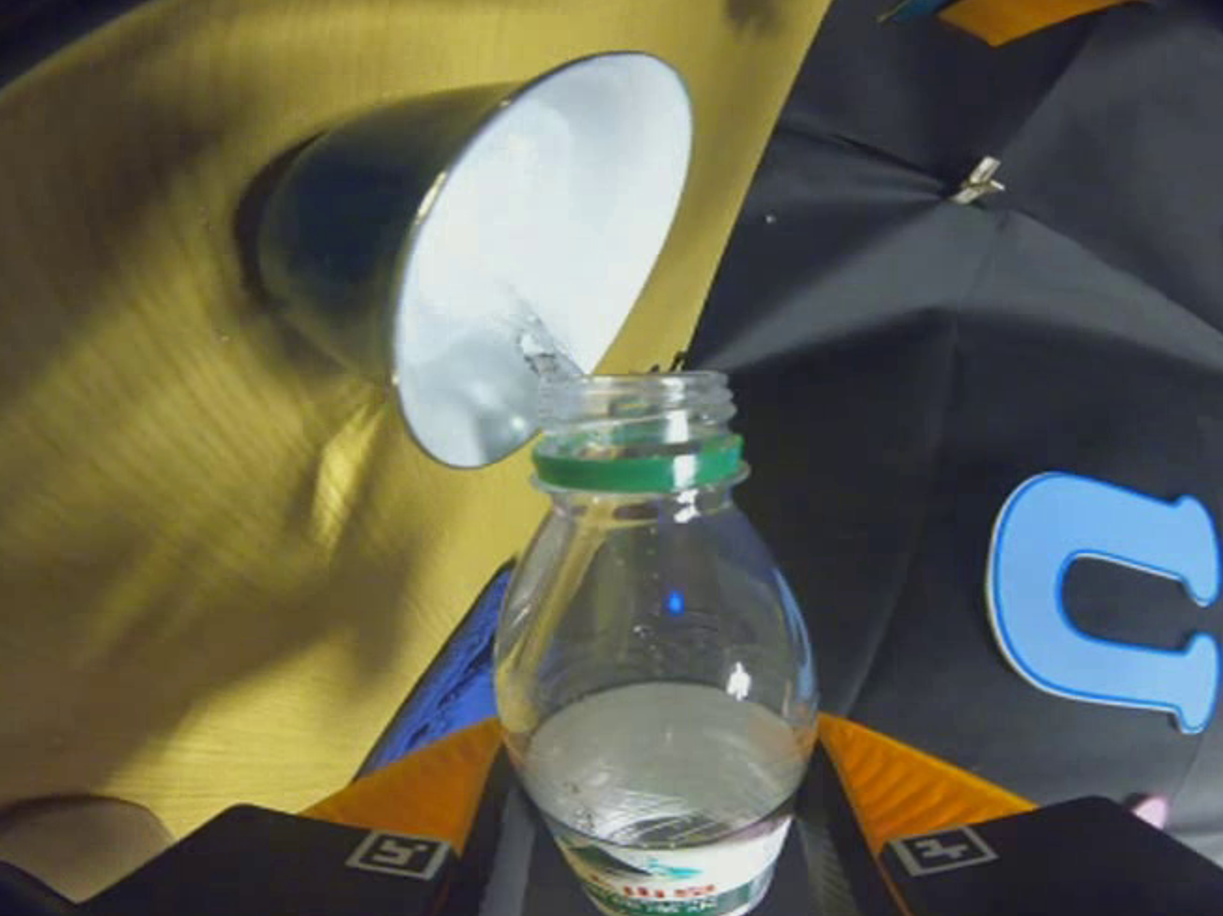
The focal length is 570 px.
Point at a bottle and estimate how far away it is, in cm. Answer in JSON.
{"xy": [653, 668], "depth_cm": 9.3}
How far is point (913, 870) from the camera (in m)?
0.063
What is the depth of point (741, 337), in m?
0.618
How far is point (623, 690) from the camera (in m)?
0.093
